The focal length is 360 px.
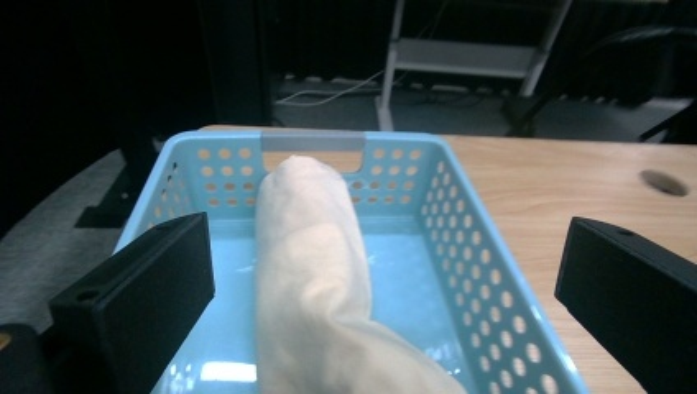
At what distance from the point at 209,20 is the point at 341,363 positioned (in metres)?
1.271

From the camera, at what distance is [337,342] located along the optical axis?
178 mm

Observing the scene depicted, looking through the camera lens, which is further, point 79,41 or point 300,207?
point 79,41

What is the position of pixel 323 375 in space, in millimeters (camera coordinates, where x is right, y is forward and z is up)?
(-12, 176, -89)

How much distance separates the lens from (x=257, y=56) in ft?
4.177

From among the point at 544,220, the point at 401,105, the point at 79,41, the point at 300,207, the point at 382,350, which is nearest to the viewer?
the point at 382,350

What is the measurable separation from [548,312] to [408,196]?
0.463ft

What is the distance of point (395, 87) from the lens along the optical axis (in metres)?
2.060

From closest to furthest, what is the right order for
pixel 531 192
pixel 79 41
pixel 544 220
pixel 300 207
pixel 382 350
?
1. pixel 382 350
2. pixel 300 207
3. pixel 544 220
4. pixel 531 192
5. pixel 79 41

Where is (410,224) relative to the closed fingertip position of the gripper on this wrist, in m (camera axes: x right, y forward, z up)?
(0.047, 0.212, -0.018)

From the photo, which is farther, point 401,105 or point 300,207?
point 401,105

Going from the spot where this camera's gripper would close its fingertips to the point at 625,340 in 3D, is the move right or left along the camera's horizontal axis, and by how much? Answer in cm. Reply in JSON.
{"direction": "right", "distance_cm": 4.6}

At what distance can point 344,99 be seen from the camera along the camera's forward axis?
6.443ft

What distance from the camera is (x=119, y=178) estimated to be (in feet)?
4.387

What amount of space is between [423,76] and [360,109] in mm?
457

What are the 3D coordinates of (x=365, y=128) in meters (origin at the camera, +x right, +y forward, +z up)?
(0.092, 1.740, 0.331)

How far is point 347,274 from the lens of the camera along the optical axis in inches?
8.26

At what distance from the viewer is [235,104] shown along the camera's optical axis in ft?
4.474

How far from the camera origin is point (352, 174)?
0.978 feet

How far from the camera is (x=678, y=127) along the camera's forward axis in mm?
1056

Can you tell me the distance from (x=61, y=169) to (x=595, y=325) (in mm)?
1502

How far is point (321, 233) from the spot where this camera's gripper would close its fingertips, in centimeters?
11.7

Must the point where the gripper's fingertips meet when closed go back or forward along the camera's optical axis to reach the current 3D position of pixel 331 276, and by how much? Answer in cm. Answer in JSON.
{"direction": "forward", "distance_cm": 9.2}

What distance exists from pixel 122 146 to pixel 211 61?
1.369 ft

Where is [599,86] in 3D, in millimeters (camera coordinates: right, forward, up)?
(1419, 1984, 623)
